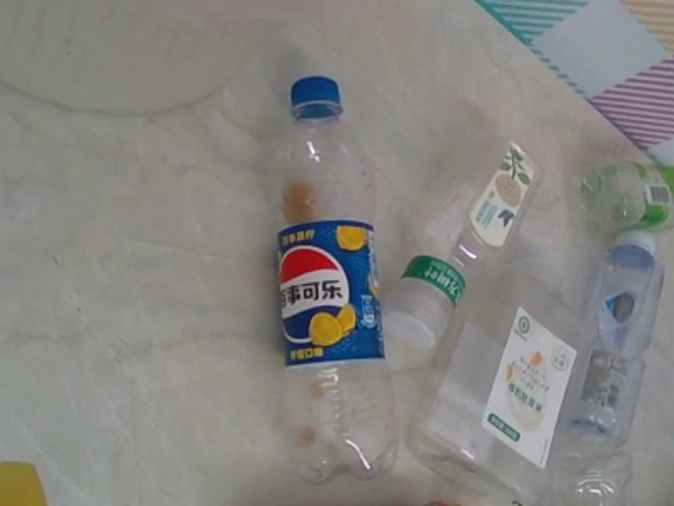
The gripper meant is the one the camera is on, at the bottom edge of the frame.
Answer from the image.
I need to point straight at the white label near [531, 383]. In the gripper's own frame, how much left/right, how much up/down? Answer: It's 10.7 cm right and 19.4 cm down in the gripper's frame.
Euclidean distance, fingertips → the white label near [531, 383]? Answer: Distance is 35.4 cm.
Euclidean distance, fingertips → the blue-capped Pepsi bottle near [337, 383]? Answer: Distance is 26.1 cm.
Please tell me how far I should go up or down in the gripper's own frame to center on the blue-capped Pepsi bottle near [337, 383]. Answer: Go 14.7 cm down.
